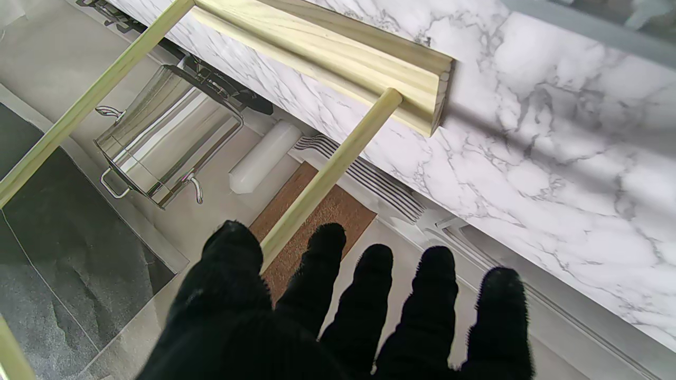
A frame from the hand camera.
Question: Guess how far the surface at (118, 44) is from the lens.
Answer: It's roughly 66.7 cm from the lens.

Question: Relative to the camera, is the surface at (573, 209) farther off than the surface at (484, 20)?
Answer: yes

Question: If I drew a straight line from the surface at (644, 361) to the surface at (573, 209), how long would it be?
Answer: Roughly 36.0 cm in a straight line.

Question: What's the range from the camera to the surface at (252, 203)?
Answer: Estimated at 51.0 cm.

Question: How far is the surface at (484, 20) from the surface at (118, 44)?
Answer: roughly 82.7 cm

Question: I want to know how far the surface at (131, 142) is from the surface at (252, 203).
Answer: Looks like 32.0 cm.

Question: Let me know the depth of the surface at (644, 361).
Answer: It's roughly 38.7 cm from the lens.

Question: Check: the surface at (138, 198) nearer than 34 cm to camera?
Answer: no

